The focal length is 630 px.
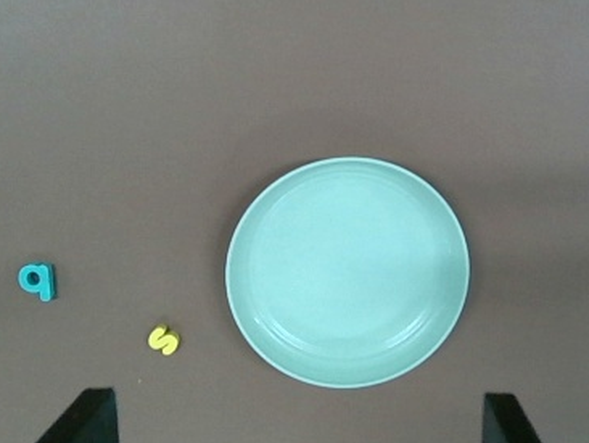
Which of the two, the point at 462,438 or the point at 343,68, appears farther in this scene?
the point at 462,438

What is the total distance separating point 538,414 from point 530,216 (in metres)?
0.190

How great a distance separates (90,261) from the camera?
21.10 inches

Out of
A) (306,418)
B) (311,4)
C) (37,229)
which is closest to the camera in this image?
(311,4)

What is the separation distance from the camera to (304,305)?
1.774 feet

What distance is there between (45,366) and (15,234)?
0.119 meters

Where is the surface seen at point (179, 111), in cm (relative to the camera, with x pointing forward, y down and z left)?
(50.1, -8.8, 9.1)

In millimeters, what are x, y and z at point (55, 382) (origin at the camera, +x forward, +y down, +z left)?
(566, 138, 206)

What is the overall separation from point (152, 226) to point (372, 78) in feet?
0.715

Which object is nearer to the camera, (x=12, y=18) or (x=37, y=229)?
(x=12, y=18)

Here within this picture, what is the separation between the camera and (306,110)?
0.499 metres

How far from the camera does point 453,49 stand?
483 millimetres

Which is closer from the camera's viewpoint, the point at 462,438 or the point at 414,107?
the point at 414,107

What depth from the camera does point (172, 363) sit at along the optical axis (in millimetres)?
560

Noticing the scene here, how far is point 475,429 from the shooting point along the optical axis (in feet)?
1.881

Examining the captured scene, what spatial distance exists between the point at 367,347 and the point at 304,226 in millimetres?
122

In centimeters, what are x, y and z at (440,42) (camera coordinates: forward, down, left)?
(48.2, -14.3, -11.6)

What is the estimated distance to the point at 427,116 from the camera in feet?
1.635

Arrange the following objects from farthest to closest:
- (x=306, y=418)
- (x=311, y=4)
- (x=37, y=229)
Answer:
1. (x=306, y=418)
2. (x=37, y=229)
3. (x=311, y=4)

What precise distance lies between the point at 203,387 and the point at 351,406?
133 mm

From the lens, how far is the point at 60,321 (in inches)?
21.68

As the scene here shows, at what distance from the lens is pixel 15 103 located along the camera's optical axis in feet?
1.647

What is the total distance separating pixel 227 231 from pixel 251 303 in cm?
6.4
